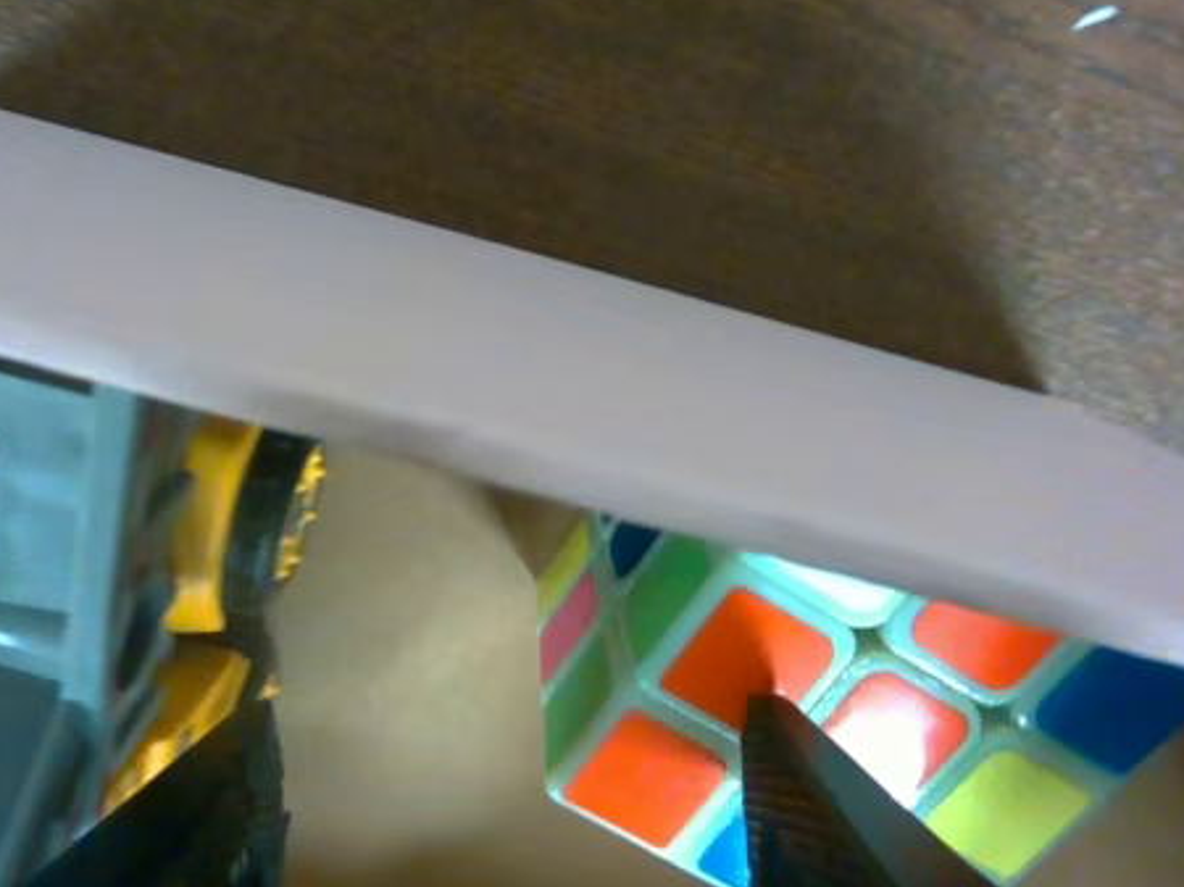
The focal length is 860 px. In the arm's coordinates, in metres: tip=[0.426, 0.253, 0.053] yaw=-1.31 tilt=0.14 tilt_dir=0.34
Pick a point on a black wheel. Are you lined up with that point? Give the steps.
Black wheel: at (274, 514)
Where the gripper would land: (492, 529)
Error right in the image ≈ -0.030 m
Error up in the image ≈ 0.014 m
Image right, in the arm's axes = (cos(yaw), sin(yaw)) = (cos(-1.31), sin(-1.31)) = (0.258, -0.966)
Image up, in the arm's axes = (-sin(yaw), cos(yaw)) = (0.966, 0.258)
Move = error right × image right + error up × image up = -0.030 × (0.258, -0.966) + 0.014 × (0.966, 0.258) = (0.006, 0.033) m
New position = tip + move = (0.426, 0.253) + (0.006, 0.033) = (0.432, 0.286) m
Distance to move = √(0.006² + 0.033²) = 0.034 m
Lined up (within 0.02 m)? 0.034 ≥ 0.02, so no
